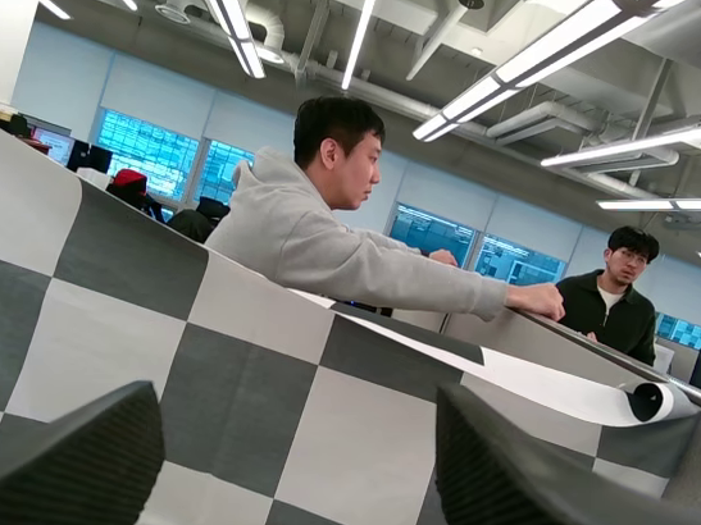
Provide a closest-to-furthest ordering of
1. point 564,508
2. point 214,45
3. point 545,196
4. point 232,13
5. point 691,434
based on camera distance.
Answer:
1. point 564,508
2. point 691,434
3. point 232,13
4. point 214,45
5. point 545,196

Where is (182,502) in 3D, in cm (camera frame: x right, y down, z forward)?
(-18.8, 27.0, 55.2)

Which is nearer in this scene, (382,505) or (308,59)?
(382,505)

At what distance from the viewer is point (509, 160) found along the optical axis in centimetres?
562.4

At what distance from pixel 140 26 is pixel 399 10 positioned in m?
3.108

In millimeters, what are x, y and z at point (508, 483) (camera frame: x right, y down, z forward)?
(24, 33, 74)

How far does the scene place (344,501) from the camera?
0.539m

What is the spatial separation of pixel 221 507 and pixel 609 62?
387.0 centimetres

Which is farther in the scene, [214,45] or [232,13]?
[214,45]

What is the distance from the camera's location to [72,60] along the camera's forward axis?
5251 mm

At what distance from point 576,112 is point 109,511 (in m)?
4.690

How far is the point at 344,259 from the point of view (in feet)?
2.982

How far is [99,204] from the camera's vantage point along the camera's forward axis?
55.8 centimetres

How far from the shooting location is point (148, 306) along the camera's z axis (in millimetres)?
552

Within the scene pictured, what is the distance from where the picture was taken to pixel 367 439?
54.2cm

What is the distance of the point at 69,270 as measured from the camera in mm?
552

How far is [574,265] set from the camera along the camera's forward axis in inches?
226.40

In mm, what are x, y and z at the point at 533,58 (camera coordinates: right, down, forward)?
(882, -985, 2380)

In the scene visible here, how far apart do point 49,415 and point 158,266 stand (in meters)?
0.204

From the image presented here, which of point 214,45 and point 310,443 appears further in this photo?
point 214,45

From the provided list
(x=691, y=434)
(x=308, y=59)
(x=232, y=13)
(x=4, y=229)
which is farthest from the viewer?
(x=308, y=59)

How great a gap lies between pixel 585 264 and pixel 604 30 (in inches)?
169.50

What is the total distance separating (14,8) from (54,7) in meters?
0.686
